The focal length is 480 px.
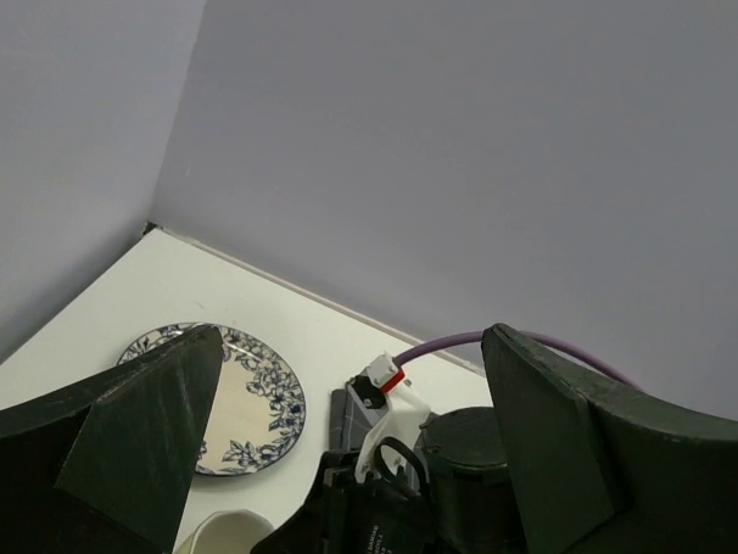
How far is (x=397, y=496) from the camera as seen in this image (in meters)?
0.282

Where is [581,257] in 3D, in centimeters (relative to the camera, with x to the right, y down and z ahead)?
(34.7, -3.2, 77.5)

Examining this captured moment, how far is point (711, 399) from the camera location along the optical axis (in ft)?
2.960

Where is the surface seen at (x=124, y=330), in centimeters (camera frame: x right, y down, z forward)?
(-29.4, 6.4, 57.0)

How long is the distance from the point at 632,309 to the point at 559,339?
131 mm

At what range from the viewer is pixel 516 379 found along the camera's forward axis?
119mm

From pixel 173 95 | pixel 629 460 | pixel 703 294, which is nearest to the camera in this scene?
pixel 629 460

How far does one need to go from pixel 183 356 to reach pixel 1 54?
13.94 inches

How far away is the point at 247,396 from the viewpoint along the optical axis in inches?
22.42

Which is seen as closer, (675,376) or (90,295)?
(90,295)

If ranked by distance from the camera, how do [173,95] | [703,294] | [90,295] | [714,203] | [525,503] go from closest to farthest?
[525,503] → [90,295] → [173,95] → [714,203] → [703,294]

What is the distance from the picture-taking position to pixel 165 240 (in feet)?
2.465

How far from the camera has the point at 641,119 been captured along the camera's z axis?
0.664 m

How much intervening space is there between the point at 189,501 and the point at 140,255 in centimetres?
38.8

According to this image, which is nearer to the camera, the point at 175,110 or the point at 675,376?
the point at 175,110

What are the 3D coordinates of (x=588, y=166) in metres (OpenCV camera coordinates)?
(0.325, -0.164, 0.701)

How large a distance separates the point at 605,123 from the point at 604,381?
2.249 feet

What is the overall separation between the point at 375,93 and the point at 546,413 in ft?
2.105

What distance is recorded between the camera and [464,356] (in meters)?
0.887

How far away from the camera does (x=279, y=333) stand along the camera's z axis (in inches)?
27.59

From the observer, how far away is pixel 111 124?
53.2cm

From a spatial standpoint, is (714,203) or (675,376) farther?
(675,376)

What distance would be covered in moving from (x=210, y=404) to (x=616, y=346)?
2.873 feet
